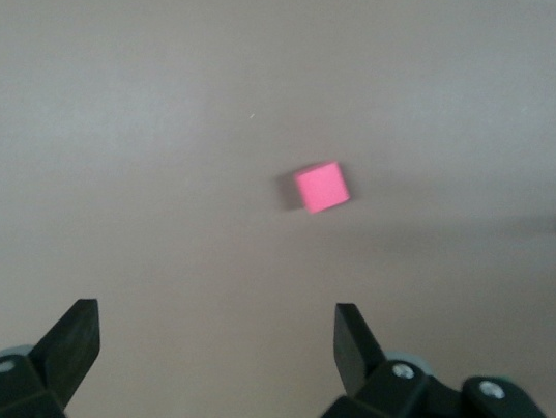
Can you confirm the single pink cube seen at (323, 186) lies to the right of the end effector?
Yep
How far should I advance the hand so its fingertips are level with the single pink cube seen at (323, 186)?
0.428 m
